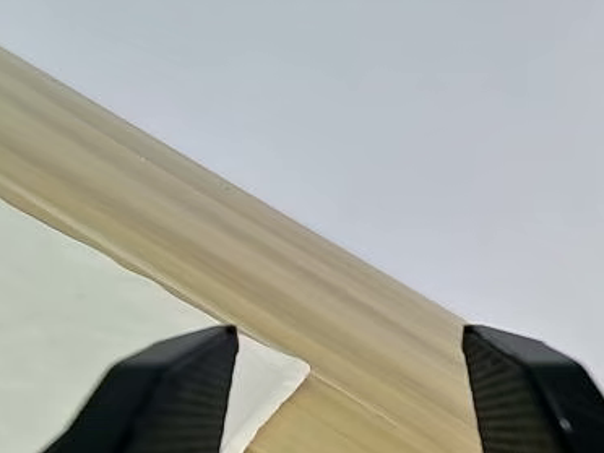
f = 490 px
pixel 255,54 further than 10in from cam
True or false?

true

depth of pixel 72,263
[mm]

329mm

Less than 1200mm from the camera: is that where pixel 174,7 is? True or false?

true

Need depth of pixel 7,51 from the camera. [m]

0.684m

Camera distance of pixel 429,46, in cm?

56.3cm

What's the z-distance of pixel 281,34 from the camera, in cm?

59.3cm

